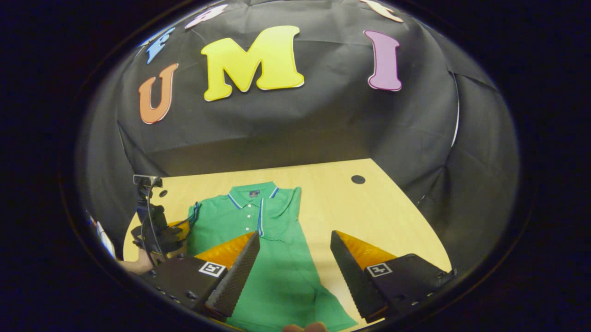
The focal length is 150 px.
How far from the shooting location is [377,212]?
1.230 ft

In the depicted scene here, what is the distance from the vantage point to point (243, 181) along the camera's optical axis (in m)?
0.536

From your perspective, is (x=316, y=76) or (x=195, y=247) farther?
(x=316, y=76)

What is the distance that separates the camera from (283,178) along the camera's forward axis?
0.549 metres

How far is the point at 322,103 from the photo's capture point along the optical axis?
425 mm

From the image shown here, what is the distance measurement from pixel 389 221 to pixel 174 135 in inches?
33.28

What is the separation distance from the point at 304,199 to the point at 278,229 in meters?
0.142

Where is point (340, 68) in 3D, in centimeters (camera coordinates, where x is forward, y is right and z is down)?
(34.4, 14.0, -36.9)

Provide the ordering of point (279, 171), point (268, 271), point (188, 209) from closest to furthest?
point (268, 271)
point (188, 209)
point (279, 171)

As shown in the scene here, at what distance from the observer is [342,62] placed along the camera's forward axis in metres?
0.330

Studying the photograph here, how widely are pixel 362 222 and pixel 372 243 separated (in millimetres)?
77

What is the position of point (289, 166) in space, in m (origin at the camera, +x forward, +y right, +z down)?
(0.612, -0.030, -0.017)

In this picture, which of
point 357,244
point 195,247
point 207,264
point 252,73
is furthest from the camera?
point 252,73

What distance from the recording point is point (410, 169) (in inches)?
20.97

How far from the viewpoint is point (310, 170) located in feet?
1.913

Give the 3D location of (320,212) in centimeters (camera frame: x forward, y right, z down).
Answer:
(40.2, 6.9, 13.7)

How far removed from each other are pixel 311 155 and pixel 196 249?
54.6 cm

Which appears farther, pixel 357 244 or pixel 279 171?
pixel 279 171

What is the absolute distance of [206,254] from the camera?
0.083 meters

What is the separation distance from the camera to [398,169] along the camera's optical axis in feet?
1.864

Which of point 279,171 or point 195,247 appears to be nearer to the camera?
point 195,247

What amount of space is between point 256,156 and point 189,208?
0.342 meters

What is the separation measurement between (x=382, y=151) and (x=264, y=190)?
0.530 m
